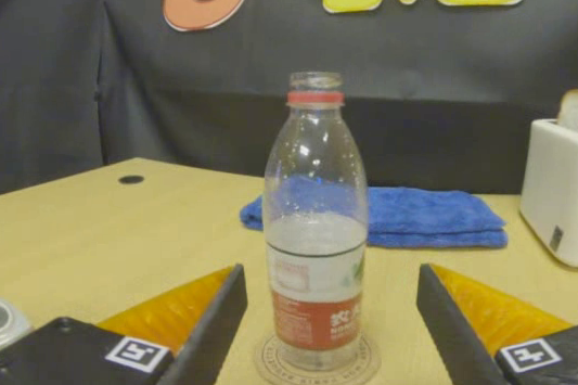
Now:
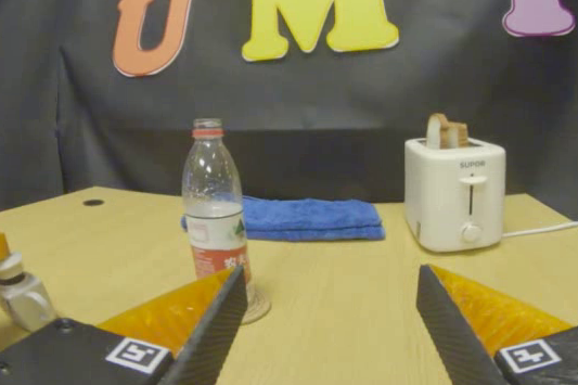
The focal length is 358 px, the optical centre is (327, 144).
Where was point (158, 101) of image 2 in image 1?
[217, 58]
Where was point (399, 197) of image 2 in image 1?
[514, 190]
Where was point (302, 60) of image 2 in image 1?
[400, 13]
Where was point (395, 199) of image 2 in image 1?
[506, 190]
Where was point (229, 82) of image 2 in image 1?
[306, 38]
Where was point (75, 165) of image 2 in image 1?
[116, 132]
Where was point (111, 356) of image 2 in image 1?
on the gripper
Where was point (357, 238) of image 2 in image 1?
[475, 245]
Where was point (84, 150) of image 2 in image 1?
[126, 115]
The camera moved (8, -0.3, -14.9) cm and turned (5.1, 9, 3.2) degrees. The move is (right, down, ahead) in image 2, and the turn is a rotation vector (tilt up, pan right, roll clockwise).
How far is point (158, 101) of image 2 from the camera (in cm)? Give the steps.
In image 1: (217, 58)
Lens distortion: too large to triangulate
Depth by eye ≈ 88.5 cm
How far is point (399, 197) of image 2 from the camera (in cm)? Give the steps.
In image 1: (514, 190)
Lens distortion: too large to triangulate
Depth by eye ≈ 74.1 cm
